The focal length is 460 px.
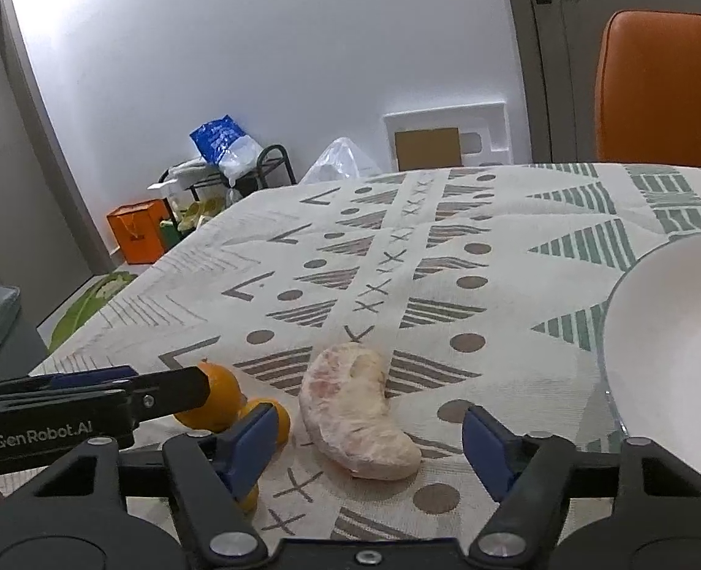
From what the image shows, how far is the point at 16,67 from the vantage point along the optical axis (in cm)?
190.3

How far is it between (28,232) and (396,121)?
84.81 inches

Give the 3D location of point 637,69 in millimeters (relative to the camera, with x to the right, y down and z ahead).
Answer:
(393, -305, 493)

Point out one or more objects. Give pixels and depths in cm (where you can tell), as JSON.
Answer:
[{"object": "white plate", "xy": [662, 338], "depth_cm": 18.0}, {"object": "peeled segment", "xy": [358, 413], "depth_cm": 20.1}, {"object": "small orange", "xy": [282, 421]}]

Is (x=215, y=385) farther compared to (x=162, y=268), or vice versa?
(x=162, y=268)

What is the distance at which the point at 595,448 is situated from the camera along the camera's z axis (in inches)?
6.46

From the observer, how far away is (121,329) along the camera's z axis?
1.172ft

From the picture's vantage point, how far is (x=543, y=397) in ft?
0.642

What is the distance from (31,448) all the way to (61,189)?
281.9cm

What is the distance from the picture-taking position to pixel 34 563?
4.2 centimetres

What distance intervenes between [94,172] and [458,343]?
2.869 m

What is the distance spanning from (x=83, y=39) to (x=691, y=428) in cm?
281.5

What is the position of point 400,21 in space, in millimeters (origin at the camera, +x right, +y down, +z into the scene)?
(170, -951, 1454)

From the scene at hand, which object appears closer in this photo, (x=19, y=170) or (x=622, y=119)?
(x=622, y=119)

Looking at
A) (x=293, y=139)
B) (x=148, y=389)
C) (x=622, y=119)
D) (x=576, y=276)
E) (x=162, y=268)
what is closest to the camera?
(x=148, y=389)

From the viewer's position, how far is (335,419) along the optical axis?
200 millimetres

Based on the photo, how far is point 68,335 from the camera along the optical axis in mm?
2086

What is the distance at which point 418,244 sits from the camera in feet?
1.124
